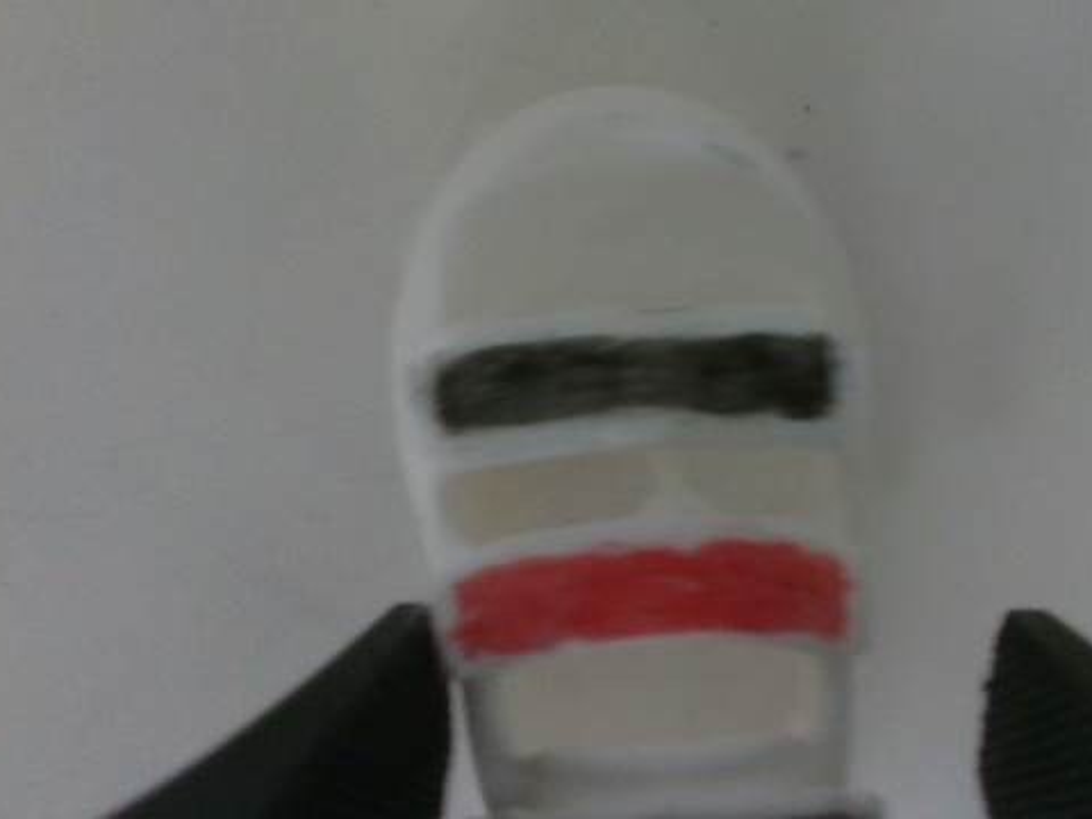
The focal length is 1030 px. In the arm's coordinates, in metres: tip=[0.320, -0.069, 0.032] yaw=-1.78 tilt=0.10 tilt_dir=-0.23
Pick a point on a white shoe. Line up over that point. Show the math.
White shoe: at (635, 492)
Where the gripper would land: (722, 681)
Error right in the picture ≈ -0.010 m
Error up in the picture ≈ 0.025 m
Picture right, in the arm's axes = (cos(yaw), sin(yaw)) = (cos(-1.78), sin(-1.78)) = (-0.208, -0.978)
Picture up, in the arm's axes = (-sin(yaw), cos(yaw)) = (0.978, -0.208)
Move = error right * picture right + error up * picture up = -0.010 * (-0.208, -0.978) + 0.025 * (0.978, -0.208) = (0.027, 0.005) m
New position = tip + move = (0.320, -0.069) + (0.027, 0.005) = (0.347, -0.064) m
Distance to move = sqrt(0.027^2 + 0.005^2) = 0.027 m
Lined up to begin with (within 0.02 m)? 0.027 >= 0.02, so no
